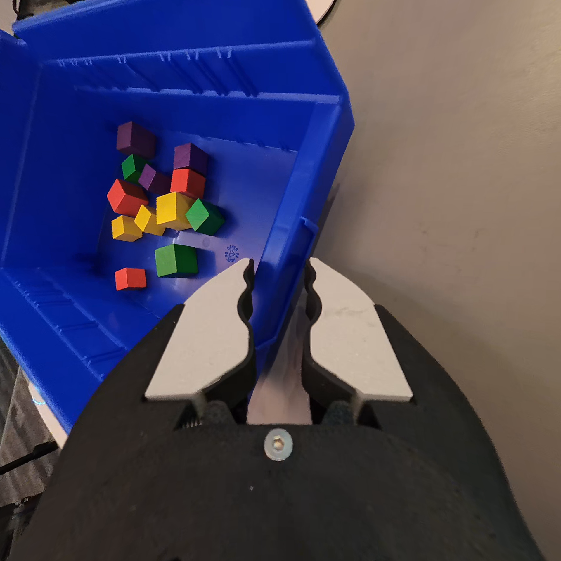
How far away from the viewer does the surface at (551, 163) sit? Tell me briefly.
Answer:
It's about 11.7cm away.
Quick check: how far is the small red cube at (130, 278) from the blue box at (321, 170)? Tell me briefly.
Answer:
It's about 21.5cm.
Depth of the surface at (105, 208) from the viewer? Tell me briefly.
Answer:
I'd say 29.1cm.
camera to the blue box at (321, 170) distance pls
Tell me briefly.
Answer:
I'd estimate 12.2cm.
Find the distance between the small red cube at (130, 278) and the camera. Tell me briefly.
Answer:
Somewhere near 23.7cm.
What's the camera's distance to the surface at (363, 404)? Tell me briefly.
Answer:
6.1cm, roughly.
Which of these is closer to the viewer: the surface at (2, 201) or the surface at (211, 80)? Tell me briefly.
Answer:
The surface at (211, 80) is in front.
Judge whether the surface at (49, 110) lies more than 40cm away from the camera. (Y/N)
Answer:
N.
